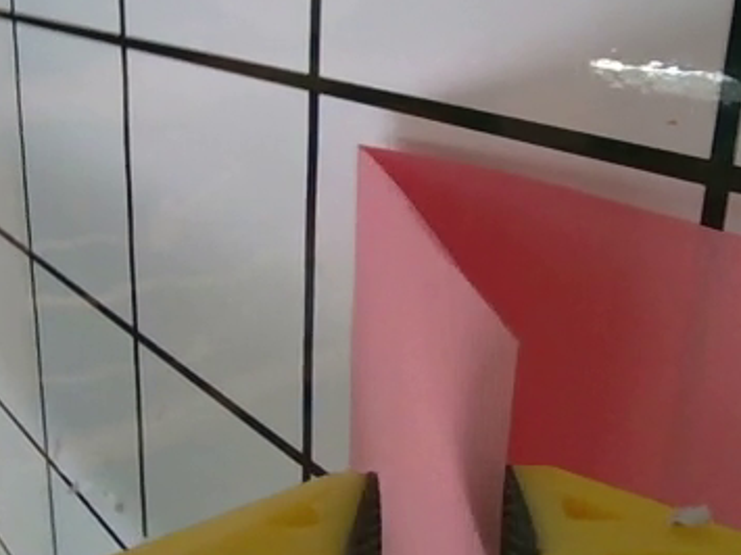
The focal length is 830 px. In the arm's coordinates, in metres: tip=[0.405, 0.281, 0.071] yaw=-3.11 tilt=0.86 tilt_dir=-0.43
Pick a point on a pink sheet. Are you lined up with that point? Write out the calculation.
Pink sheet: pixel (681, 345)
Spot straight below the gripper: (682, 392)
Error right in the image: about -0.001 m
Error up in the image: about 0.007 m
Image right, in the arm's axes = (cos(yaw), sin(yaw)) = (cos(-3.11), sin(-3.11)) = (-1.000, -0.032)
Image up, in the arm's axes = (-sin(yaw), cos(yaw)) = (0.032, -1.000)
Move = error right * image right + error up * image up = -0.001 * (-1.000, -0.032) + 0.007 * (0.032, -1.000) = (0.001, -0.007) m
New position = tip + move = (0.405, 0.281) + (0.001, -0.007) = (0.406, 0.274) m
Length of the move = sqrt(0.001^2 + (-0.007)^2) = 0.007 m
Lined up (within 0.02 m)? 0.007 < 0.02, so yes
